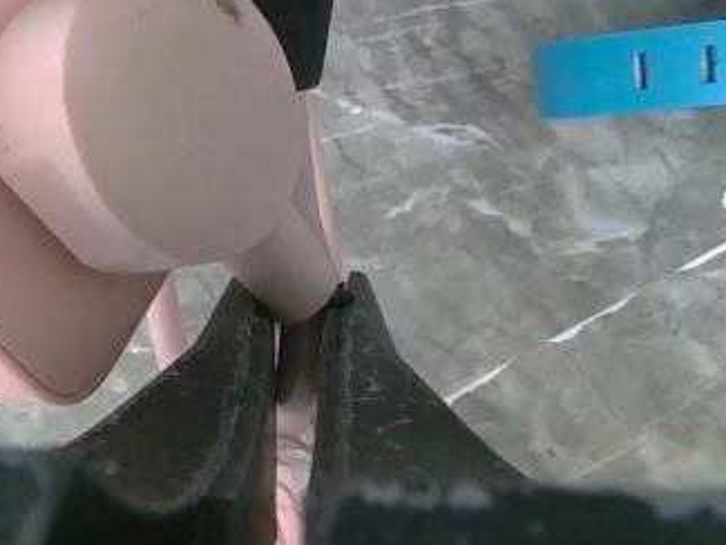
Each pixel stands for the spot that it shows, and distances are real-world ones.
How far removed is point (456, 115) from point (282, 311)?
0.501 feet

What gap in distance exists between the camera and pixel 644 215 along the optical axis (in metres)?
0.26

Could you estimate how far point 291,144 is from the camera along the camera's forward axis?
115mm

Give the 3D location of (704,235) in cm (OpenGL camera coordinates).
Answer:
(8.9, 1.0, -25.1)

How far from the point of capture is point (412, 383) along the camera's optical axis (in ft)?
0.33

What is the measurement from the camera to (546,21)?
0.25 metres

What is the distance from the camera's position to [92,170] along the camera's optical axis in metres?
0.10

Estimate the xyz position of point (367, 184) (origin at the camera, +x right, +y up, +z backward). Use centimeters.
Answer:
(0.1, 2.6, -27.7)

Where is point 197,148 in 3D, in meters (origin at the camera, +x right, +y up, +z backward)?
(-0.018, 0.014, -0.107)

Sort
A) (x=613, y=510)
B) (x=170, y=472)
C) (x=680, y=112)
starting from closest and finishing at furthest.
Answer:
(x=613, y=510) < (x=170, y=472) < (x=680, y=112)

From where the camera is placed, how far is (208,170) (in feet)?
0.35

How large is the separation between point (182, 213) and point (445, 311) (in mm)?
178

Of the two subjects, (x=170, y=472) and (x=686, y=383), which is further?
(x=686, y=383)

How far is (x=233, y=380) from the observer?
10.0 centimetres

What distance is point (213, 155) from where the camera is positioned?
0.356ft

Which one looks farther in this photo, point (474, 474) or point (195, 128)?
point (195, 128)

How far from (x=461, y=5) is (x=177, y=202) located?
0.566ft

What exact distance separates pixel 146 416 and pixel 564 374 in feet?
0.64

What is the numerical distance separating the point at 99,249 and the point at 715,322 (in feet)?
0.63

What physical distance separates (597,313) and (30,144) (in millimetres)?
191

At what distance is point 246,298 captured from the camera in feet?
0.42

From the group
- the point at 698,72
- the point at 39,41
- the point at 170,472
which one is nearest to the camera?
the point at 170,472

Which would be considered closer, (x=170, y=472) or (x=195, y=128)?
(x=170, y=472)
